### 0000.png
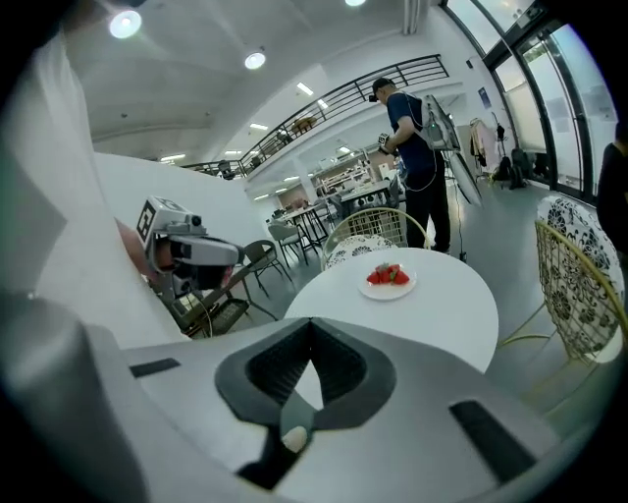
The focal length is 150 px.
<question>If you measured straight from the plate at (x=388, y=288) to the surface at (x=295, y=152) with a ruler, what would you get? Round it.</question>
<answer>Approximately 484 centimeters</answer>
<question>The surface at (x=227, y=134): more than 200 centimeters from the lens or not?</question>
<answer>Yes</answer>
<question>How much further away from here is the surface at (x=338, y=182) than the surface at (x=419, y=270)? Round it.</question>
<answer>Approximately 386 centimeters</answer>
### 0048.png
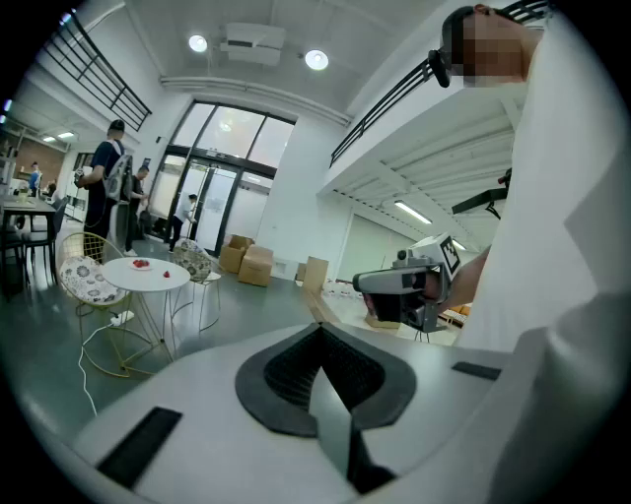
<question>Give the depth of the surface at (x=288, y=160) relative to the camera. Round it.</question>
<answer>Approximately 367 centimeters</answer>
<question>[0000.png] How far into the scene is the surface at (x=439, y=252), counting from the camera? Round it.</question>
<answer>Approximately 36 centimeters</answer>
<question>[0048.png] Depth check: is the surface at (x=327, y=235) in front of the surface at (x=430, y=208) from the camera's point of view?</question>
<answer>No</answer>
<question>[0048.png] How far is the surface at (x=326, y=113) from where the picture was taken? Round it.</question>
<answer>Approximately 342 centimeters</answer>
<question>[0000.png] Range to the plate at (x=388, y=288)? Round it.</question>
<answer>Approximately 33 centimeters</answer>
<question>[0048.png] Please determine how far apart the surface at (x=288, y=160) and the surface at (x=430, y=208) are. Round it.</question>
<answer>Approximately 374 centimeters</answer>
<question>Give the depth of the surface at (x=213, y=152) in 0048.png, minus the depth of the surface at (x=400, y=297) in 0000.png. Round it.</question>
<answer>293 centimeters</answer>
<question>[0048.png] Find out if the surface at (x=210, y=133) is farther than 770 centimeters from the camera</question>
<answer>No</answer>
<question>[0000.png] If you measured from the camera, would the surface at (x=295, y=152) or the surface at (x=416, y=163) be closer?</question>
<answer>The surface at (x=416, y=163)</answer>
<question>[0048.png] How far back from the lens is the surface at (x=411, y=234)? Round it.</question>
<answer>Approximately 485 centimeters</answer>
